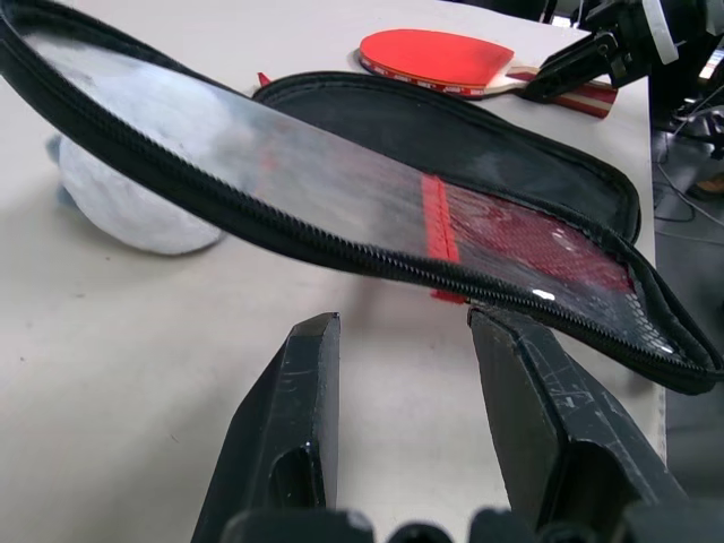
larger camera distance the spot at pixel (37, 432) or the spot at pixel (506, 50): The spot at pixel (506, 50).
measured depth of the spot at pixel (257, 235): 9.7 cm.
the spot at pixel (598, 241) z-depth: 21.7 cm.
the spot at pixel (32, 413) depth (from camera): 13.7 cm.
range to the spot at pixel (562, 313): 12.5 cm.
